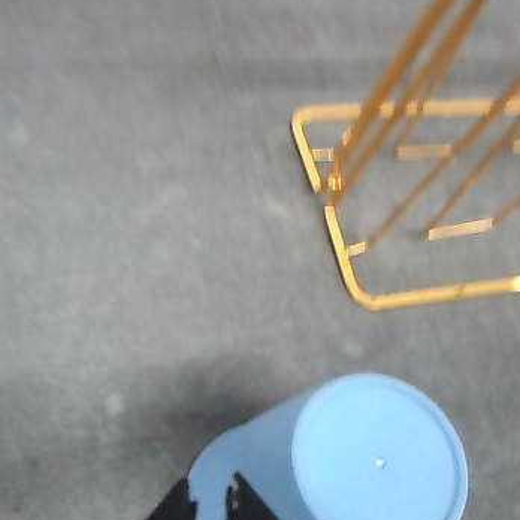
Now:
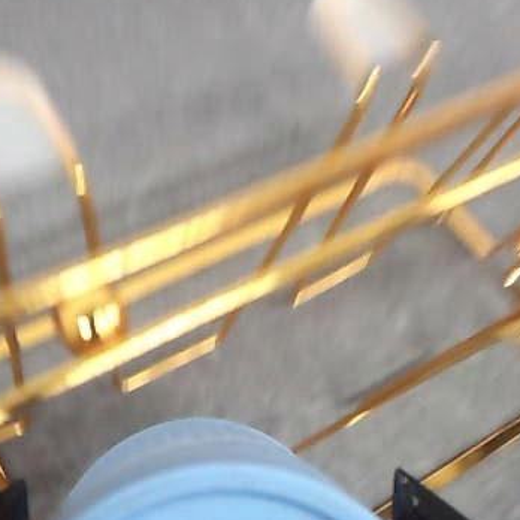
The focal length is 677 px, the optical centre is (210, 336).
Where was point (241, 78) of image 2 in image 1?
[498, 16]
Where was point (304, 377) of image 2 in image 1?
[505, 190]
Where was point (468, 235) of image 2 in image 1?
out of view
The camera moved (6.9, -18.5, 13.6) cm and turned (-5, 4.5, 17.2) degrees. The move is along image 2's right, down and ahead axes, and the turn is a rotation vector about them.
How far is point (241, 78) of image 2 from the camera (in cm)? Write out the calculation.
Match in image 1: (498, 16)
Lens distortion: small
With the camera's turn undone = (498, 16) rotated by (5, -4.5, -17.2) degrees = (333, -116)
Parallax in y = -116 − 78 = -194 px
Pixels from centre = -116 − 336 = -452 px
Depth = (focal length × move down − pixels from centre × move ahead) ÷ parallax = (677 × (-18.5) − (-452) × 13.6) ÷ (-194) = (-12524.5 − (-6147.2)) ÷ (-194) = -6377.3 ÷ (-194) = 32.9 cm
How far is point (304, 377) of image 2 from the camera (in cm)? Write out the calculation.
Match in image 1: (505, 190)
Lens distortion: small
With the camera's turn undone = (505, 190) rotated by (5, -4.5, -17.2) degrees = (387, 59)
Parallax in y = 59 − 377 = -318 px
Pixels from centre = 59 − 336 = -277 px
Depth = (focal length × move down − pixels from centre × move ahead) ÷ parallax = (677 × (-18.5) − (-277) × 13.6) ÷ (-318) = (-12524.5 − (-3767.2)) ÷ (-318) = -8757.3 ÷ (-318) = 27.5 cm
